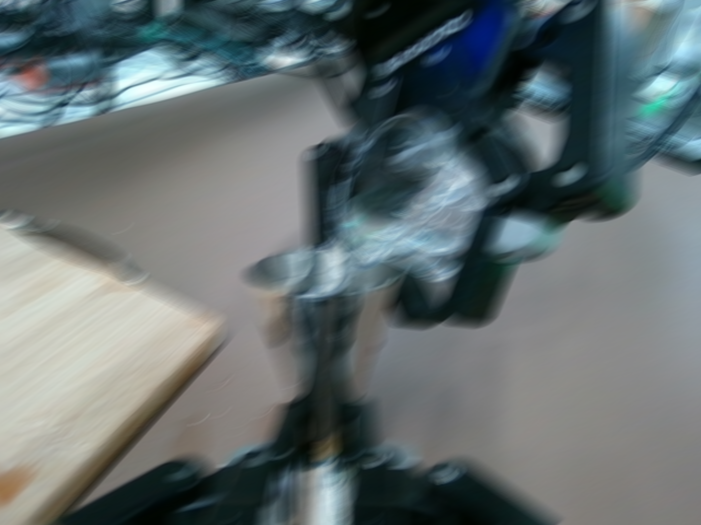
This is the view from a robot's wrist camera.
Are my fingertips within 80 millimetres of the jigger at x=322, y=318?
Yes.
